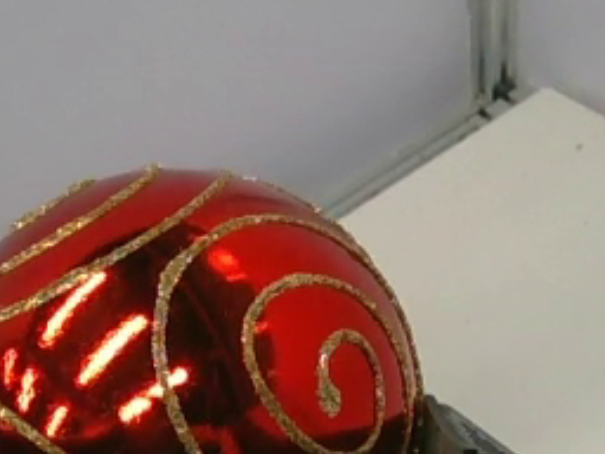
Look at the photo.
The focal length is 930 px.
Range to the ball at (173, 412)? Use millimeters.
approximately 112 millimeters
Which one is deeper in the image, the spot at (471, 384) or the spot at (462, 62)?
the spot at (462, 62)
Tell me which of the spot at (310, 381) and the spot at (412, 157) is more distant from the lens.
the spot at (412, 157)
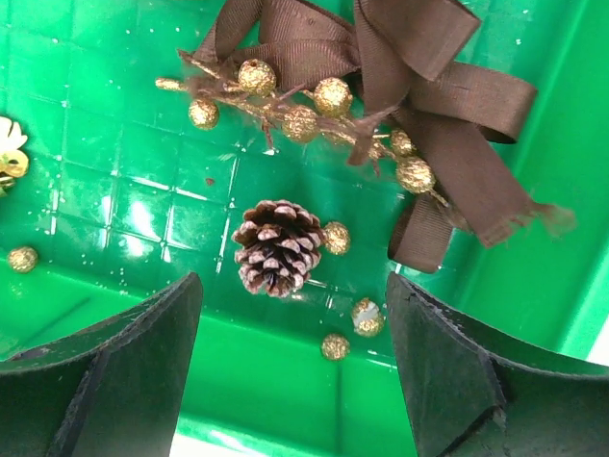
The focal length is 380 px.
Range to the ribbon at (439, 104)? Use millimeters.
approximately 127 millimeters
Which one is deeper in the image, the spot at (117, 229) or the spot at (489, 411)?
the spot at (117, 229)
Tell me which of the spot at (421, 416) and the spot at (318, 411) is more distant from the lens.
the spot at (318, 411)
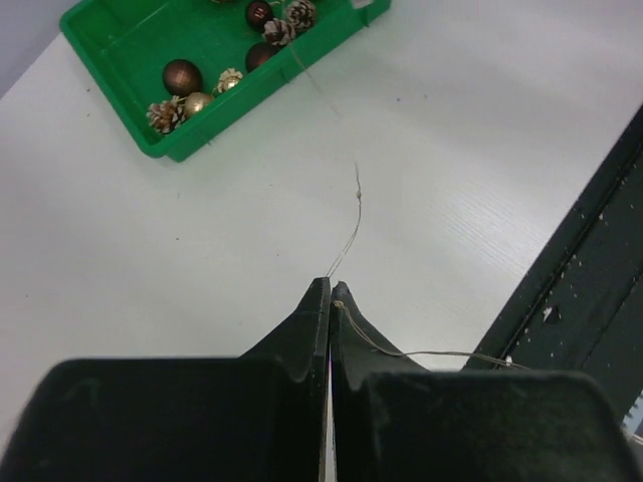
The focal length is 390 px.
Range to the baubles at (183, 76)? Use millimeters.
approximately 472 millimeters
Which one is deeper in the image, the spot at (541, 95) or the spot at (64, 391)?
the spot at (541, 95)
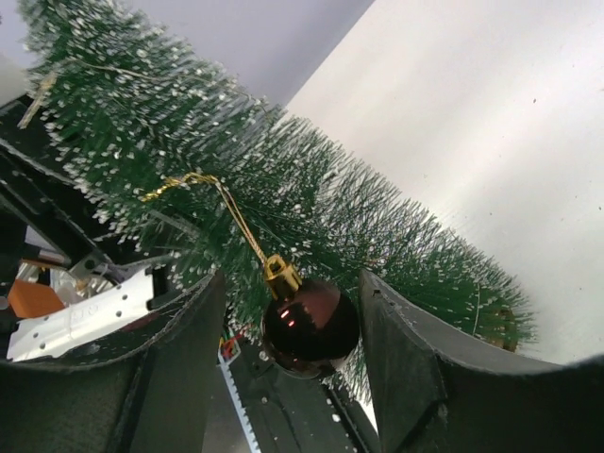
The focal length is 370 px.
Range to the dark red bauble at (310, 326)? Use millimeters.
approximately 133 millimeters
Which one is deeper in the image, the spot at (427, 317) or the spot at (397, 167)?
the spot at (397, 167)
